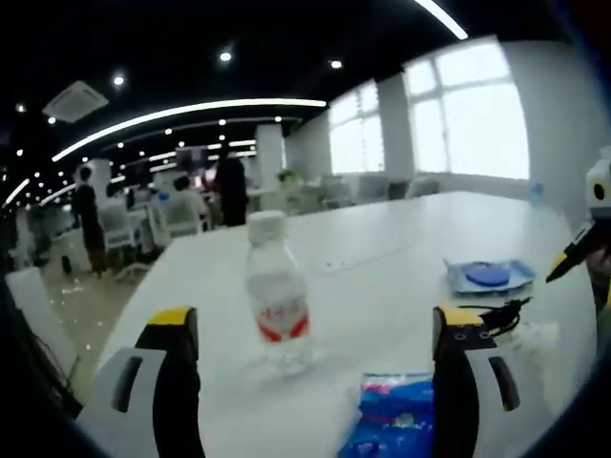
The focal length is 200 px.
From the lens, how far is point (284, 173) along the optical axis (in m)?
3.40

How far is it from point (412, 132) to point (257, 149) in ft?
13.35

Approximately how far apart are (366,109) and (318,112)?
72.67 inches

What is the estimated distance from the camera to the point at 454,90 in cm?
164.1

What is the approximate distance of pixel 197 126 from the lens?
4.08m

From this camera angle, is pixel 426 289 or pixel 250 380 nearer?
pixel 250 380

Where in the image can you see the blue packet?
(487,278)

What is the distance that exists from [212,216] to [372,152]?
2829 mm

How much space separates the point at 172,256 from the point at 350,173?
389.8cm

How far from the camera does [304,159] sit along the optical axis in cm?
581.5

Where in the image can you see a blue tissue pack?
(397, 411)

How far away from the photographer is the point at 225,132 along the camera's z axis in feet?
17.14

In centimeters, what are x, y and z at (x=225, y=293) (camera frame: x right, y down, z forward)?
(-16.9, 13.4, 34.9)

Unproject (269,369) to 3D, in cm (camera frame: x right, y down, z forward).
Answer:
(-4.9, 16.6, 18.3)

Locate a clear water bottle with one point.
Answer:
[276,297]

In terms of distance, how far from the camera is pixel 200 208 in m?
1.97

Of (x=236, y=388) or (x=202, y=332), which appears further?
(x=202, y=332)

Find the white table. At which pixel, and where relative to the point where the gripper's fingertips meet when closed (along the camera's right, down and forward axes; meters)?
(382, 315), offset (0.104, 0.084, 0.139)

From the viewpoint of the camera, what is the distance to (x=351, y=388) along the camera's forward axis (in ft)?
0.49

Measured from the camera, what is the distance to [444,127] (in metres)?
2.00
